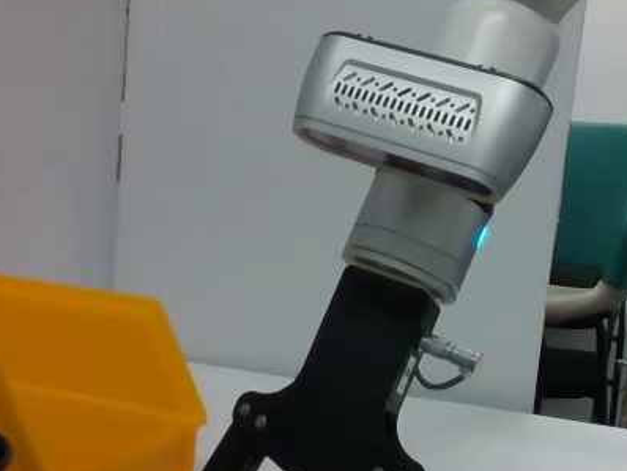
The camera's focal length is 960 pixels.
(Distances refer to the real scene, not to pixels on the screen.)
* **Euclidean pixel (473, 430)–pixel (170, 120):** 38 centimeters.
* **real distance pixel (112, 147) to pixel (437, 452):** 41 centimeters.
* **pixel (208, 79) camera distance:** 86 centimeters.
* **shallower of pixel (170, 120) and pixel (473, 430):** Pixel (473, 430).
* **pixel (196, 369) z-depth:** 86 centimeters.
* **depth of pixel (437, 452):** 68 centimeters.
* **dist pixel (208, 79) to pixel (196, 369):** 26 centimeters.
